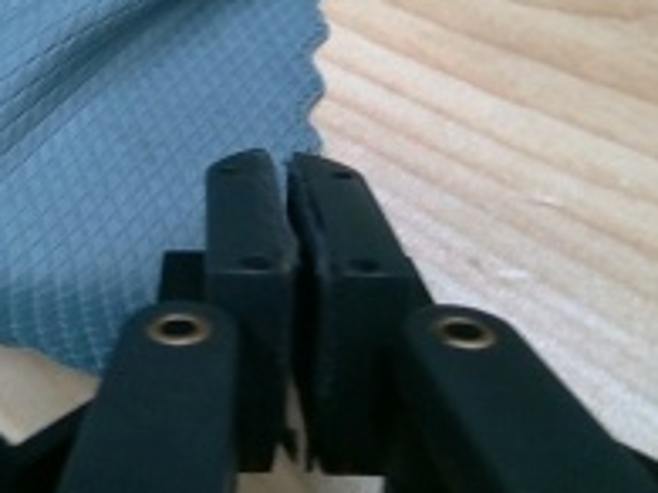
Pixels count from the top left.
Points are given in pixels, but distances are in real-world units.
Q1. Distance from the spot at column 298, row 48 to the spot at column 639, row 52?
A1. 64 mm.

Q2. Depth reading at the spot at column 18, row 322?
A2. 89 mm.

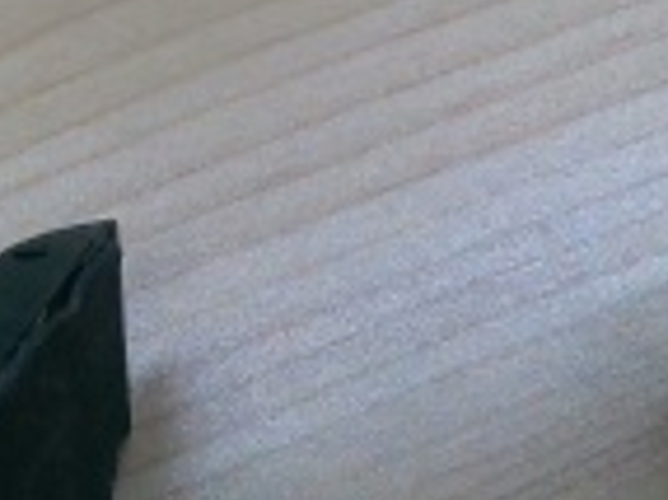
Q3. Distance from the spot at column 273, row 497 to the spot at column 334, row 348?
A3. 17 mm.

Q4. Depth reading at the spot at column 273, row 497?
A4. 102 mm.

